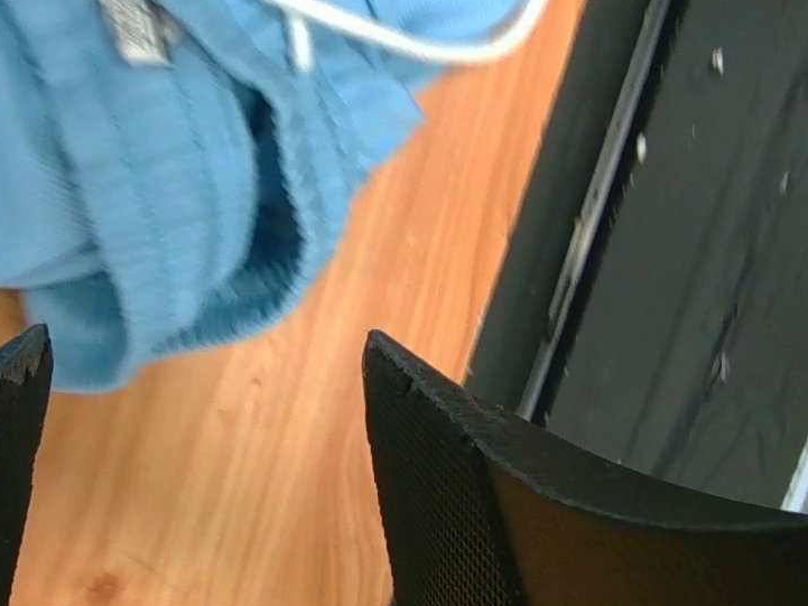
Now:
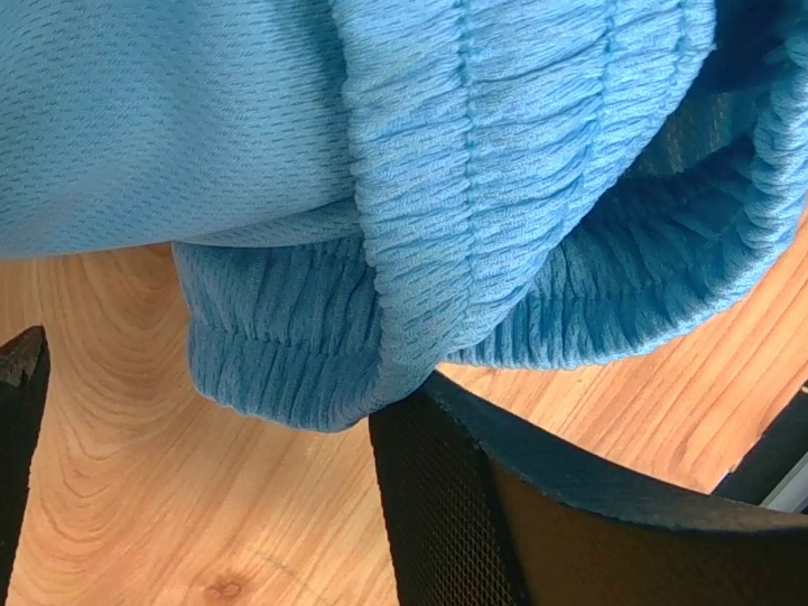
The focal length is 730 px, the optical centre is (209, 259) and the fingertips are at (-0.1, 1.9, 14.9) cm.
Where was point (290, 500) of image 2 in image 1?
[138, 502]
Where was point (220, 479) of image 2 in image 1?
[83, 491]
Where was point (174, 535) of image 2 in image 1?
[56, 544]
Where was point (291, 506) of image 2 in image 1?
[140, 508]
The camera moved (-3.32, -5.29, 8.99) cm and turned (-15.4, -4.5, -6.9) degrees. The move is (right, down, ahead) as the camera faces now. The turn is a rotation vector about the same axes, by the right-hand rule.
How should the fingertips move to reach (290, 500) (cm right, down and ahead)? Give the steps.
Match in image 1: (138, 502)
Lens distortion: small
Without the rotation = (138, 502) rotated by (15.4, 4.5, 6.9) degrees = (182, 291)
Parallax in y = 291 - 500 = -209 px
Pixels from centre = 291 - 259 = 32 px
Depth = (focal length * move down - pixels from centre * move ahead) / parallax = (730 * (-5.29) - 32 * 8.99) / (-209) = (-3861.7 - 287.68) / (-209) = -4149.38 / (-209) = 19.9 cm
Right of the camera = (x - centre x) * depth / focal length = (290 - 209) * 19.9 / 730 = 2.2 cm
Down from the camera = (y - centre y) * depth / focal length = (500 - 259) * 19.9 / 730 = 6.6 cm
Offset = (right, down, depth) - fingertips = (2.2, 6.6, 19.9) - (-0.1, 1.9, 14.9) = (2.3, 4.7, 5.0) cm
Between the fingers? no
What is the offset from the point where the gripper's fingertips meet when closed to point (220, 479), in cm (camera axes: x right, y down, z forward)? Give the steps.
Match in image 1: (83, 491)
Lens distortion: small
Without the rotation = (83, 491) rotated by (15.4, 4.5, 6.9) degrees = (132, 274)
Parallax in y = 274 - 479 = -205 px
Pixels from centre = 274 - 259 = 15 px
Depth = (focal length * move down - pixels from centre * move ahead) / parallax = (730 * (-5.29) - 15 * 8.99) / (-205) = (-3861.7 - 134.85) / (-205) = -3996.55 / (-205) = 19.5 cm
Right of the camera = (x - centre x) * depth / focal length = (220 - 209) * 19.5 / 730 = 0.3 cm
Down from the camera = (y - centre y) * depth / focal length = (479 - 259) * 19.5 / 730 = 5.9 cm
Offset = (right, down, depth) - fingertips = (0.3, 5.9, 19.5) - (-0.1, 1.9, 14.9) = (0.4, 4.0, 4.6) cm
Between the fingers? no
